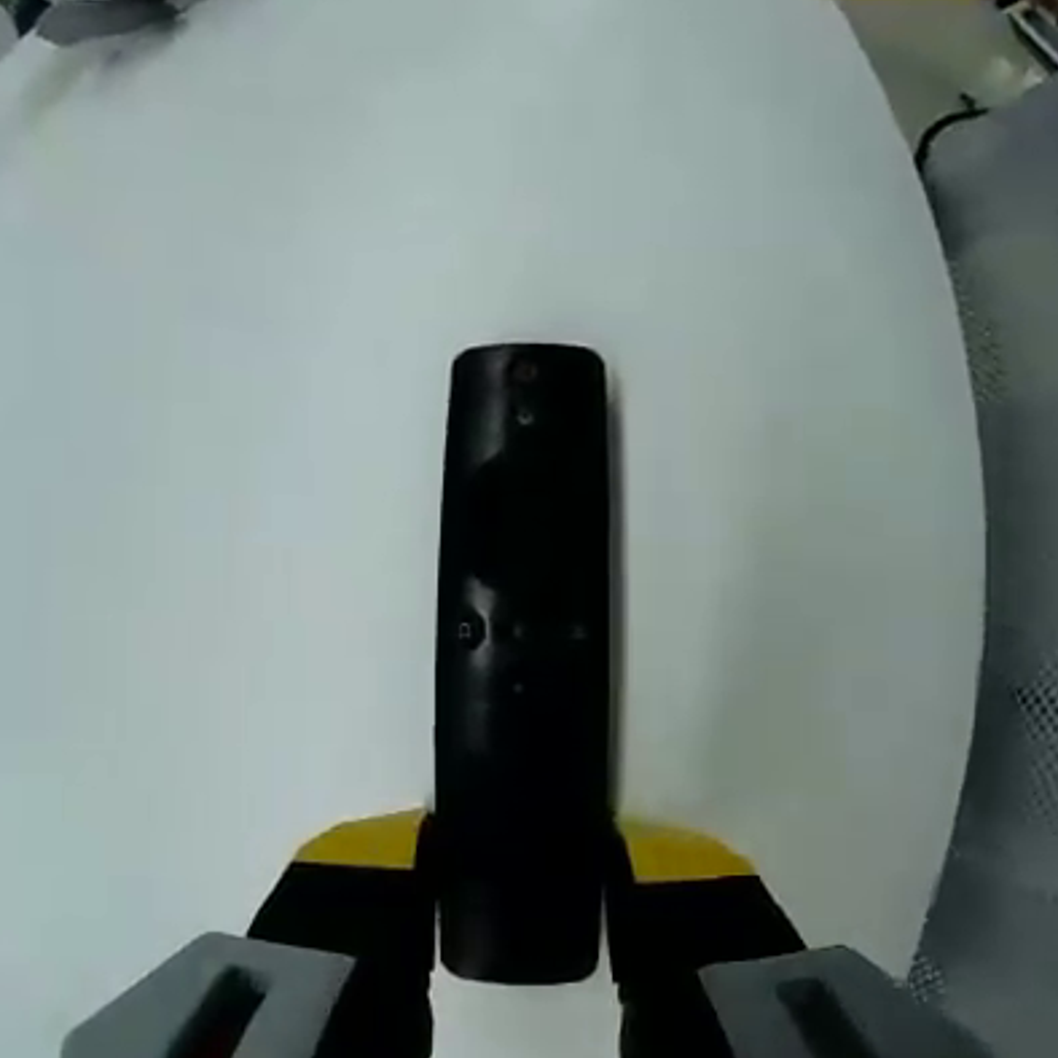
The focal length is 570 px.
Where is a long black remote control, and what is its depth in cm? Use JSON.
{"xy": [522, 823], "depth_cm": 10.2}
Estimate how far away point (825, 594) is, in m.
0.131
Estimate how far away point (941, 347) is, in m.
0.142
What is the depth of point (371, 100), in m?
0.174
